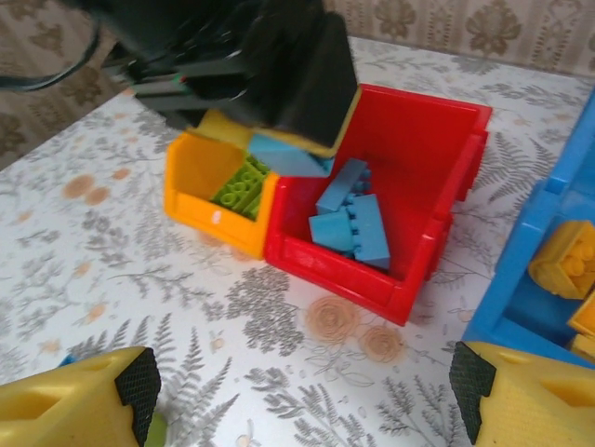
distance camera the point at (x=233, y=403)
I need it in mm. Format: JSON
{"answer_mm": 255}
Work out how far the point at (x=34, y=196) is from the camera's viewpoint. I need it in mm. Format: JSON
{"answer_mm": 446}
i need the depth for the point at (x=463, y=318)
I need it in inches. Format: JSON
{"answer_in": 10.4}
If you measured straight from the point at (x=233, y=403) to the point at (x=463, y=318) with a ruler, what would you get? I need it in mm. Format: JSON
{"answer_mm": 177}
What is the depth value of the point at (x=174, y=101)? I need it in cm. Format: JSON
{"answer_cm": 15.1}
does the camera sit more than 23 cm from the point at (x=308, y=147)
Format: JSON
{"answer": false}
